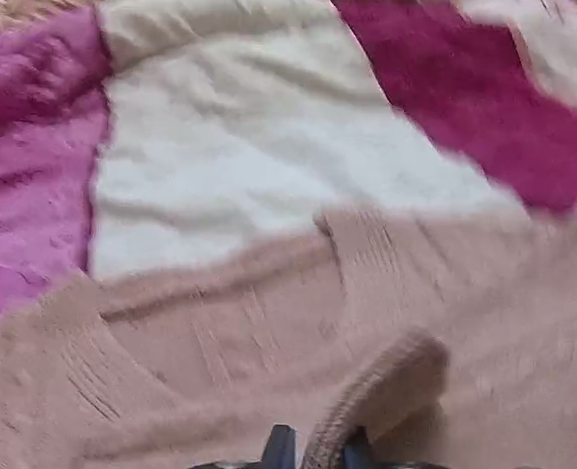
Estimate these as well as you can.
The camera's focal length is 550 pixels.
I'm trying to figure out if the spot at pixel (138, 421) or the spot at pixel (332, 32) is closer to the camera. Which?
spot at pixel (138, 421)
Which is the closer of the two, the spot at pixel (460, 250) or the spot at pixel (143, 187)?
spot at pixel (460, 250)
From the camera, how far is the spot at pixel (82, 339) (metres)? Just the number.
0.264
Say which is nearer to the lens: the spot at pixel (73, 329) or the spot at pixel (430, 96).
spot at pixel (73, 329)
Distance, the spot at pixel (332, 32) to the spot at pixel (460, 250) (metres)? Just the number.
0.383
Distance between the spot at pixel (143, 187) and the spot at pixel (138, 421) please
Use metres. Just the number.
0.227
